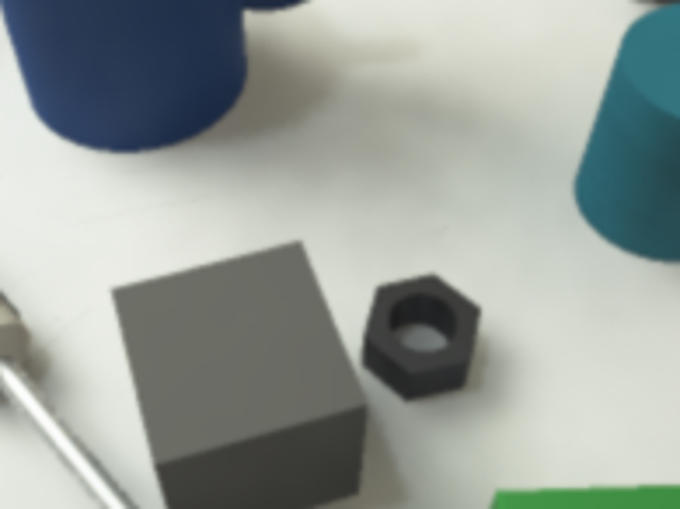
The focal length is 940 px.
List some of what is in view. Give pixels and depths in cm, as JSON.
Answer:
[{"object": "nut", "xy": [434, 315], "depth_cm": 23.5}, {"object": "block", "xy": [242, 392], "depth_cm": 17.9}]

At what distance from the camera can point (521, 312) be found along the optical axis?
243mm

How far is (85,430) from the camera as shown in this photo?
0.219 meters

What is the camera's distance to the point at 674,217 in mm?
241

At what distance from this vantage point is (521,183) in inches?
10.65

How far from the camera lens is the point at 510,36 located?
310 millimetres

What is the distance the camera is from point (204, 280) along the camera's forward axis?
195 mm

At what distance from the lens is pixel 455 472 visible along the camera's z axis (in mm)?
216

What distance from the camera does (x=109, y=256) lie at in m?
0.251
